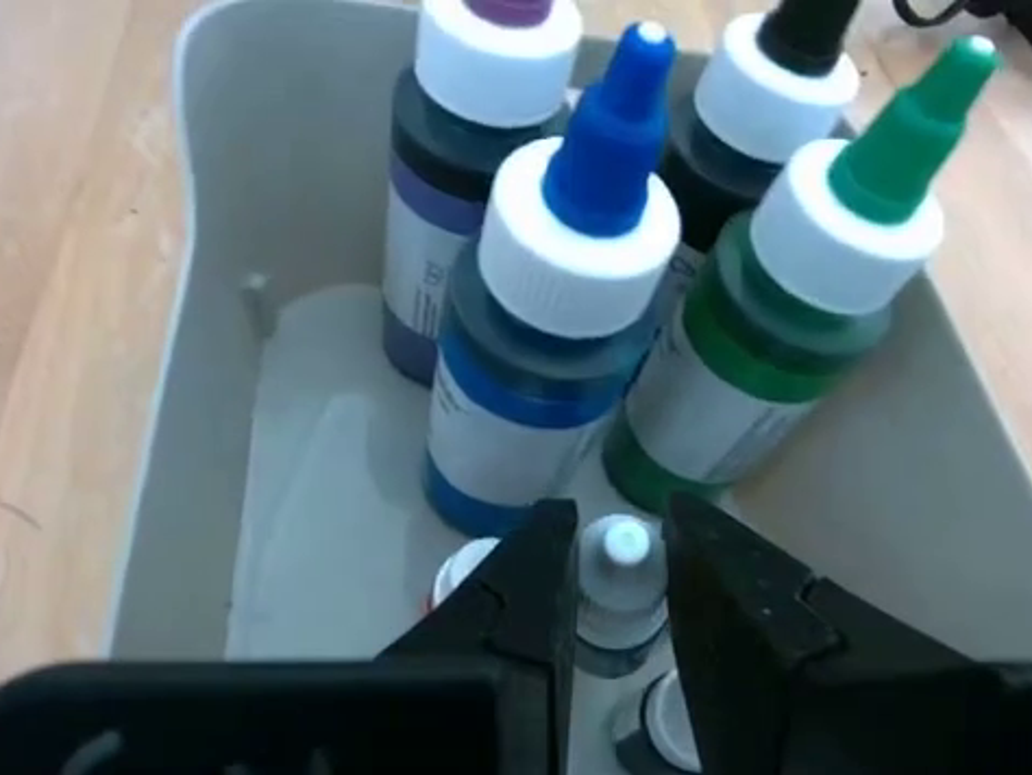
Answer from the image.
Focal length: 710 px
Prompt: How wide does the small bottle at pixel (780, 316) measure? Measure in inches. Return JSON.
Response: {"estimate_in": 1.2}

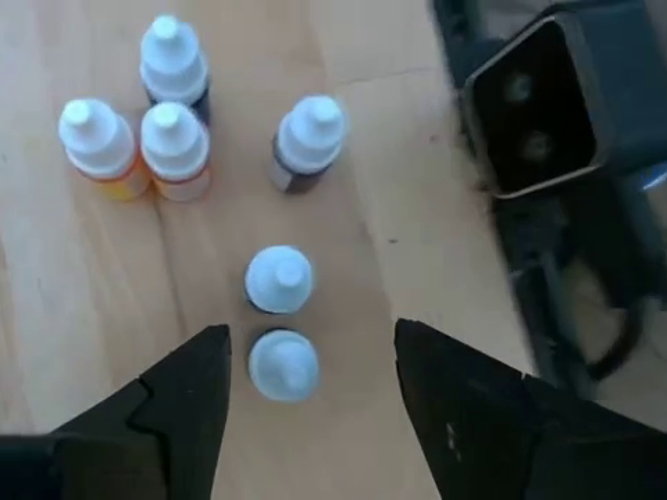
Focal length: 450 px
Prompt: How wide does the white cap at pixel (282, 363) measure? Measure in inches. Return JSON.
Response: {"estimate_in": 0.7}

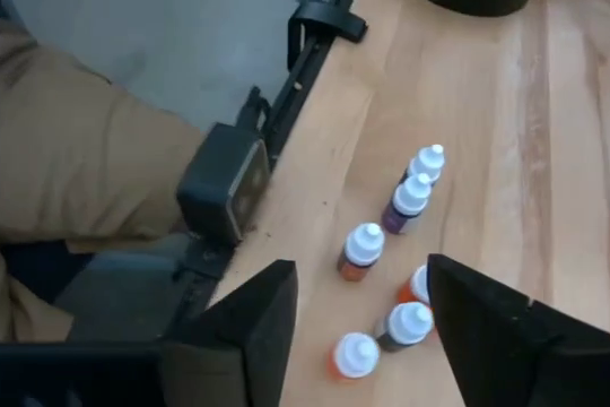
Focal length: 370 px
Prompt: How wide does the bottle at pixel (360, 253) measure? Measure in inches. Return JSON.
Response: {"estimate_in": 0.7}

